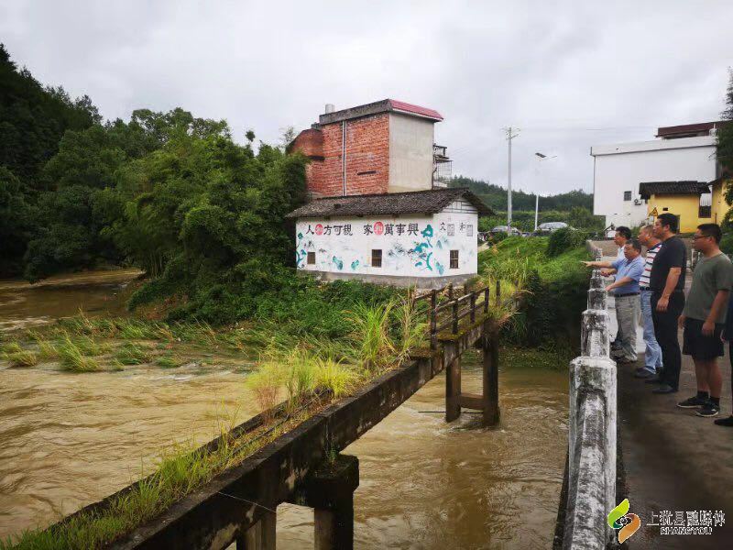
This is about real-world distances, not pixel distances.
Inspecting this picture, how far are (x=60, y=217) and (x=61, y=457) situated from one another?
2796 centimetres

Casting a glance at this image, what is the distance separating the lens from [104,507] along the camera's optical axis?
2951mm

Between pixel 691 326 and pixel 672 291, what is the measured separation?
2.16 ft

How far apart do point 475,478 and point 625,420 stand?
124 inches

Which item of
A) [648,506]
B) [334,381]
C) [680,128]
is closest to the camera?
[648,506]

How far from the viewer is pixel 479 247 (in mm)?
33000

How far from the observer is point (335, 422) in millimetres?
4312

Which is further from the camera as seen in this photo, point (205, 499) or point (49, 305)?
point (49, 305)

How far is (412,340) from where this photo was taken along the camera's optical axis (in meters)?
6.63

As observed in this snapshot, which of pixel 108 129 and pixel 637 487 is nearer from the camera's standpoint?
pixel 637 487

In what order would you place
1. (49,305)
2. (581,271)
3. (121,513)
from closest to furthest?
(121,513) < (581,271) < (49,305)

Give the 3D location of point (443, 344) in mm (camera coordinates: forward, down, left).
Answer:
(7027, 992, -1097)

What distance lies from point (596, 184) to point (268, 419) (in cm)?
4334

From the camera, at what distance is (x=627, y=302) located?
7.38m

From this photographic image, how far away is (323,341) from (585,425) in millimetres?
14095

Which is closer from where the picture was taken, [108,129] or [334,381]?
[334,381]

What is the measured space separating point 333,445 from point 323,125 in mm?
24602

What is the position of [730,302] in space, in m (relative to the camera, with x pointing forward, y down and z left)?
(5.25, 0.29, -3.90)

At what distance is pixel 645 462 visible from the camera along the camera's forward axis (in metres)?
4.56

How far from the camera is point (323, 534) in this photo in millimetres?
4035

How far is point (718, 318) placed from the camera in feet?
16.4

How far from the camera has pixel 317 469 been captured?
404cm

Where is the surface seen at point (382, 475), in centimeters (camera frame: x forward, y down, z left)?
(817, 334, -27)
